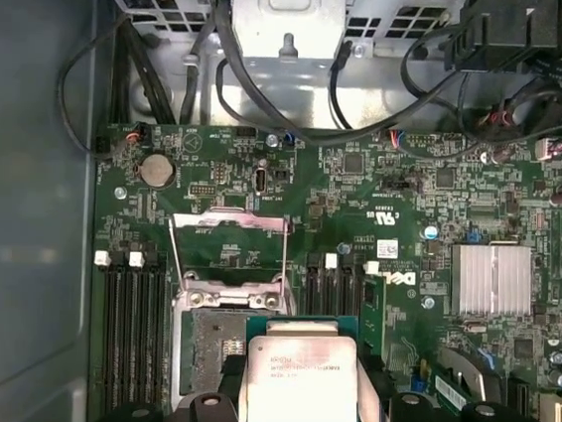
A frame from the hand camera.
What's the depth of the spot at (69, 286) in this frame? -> approx. 8.8 inches
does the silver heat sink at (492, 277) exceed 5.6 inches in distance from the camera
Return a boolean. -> true
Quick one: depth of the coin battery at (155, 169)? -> approx. 9.6 inches
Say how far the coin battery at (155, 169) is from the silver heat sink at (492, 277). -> approx. 8.5 inches
